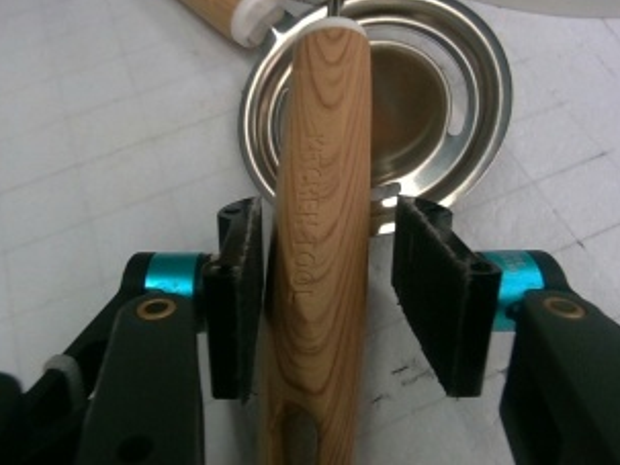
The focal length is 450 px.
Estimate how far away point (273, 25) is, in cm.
13.4
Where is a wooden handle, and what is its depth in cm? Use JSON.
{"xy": [316, 296], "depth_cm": 9.0}
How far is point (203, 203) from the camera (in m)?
0.124
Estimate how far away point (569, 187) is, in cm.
11.9
